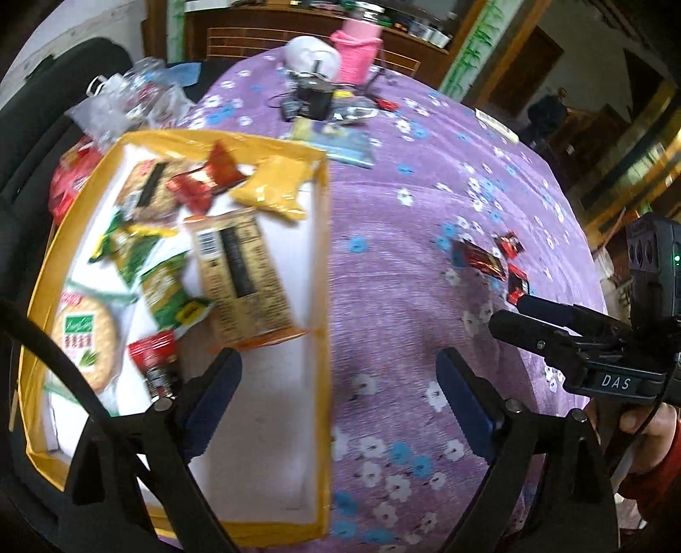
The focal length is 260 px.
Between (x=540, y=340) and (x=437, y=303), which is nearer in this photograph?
(x=540, y=340)

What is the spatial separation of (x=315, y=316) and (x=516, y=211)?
0.394 m

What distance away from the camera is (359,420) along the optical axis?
17.5 centimetres

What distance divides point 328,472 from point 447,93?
155.2 centimetres

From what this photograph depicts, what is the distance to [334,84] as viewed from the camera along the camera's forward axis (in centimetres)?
28.9

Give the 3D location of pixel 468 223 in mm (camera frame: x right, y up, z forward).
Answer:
(169, 73, 302)

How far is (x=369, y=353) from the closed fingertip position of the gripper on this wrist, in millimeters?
77

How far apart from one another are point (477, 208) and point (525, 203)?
0.635 feet

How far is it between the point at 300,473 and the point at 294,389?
0.062m

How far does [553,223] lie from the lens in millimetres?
412

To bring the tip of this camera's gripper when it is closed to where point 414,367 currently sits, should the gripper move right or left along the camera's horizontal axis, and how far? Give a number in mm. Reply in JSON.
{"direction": "right", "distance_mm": 64}

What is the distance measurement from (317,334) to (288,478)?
107 mm

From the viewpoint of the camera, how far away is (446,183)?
32.7 cm

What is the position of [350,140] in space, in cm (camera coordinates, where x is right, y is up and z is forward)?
(1.6, 18.5, 30.9)

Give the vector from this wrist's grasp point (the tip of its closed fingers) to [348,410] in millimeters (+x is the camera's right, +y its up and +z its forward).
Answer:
(8, -61, 46)

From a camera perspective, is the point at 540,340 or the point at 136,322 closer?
the point at 540,340

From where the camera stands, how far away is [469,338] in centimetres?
23.0

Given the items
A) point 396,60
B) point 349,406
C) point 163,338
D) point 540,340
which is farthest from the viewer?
point 396,60

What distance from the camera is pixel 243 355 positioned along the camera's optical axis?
0.170 metres

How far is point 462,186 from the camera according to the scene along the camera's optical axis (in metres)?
0.340

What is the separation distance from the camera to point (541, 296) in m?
0.294

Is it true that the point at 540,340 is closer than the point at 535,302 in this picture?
Yes

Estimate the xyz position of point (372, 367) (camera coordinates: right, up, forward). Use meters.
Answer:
(0.027, -0.068, 0.195)

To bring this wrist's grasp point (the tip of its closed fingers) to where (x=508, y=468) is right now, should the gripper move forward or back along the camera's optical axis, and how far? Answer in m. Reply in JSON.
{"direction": "back", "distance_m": 0.088}

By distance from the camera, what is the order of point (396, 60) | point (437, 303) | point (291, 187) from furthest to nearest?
point (396, 60) → point (437, 303) → point (291, 187)

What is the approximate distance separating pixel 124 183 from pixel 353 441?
0.300m

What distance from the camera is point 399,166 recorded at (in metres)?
0.319
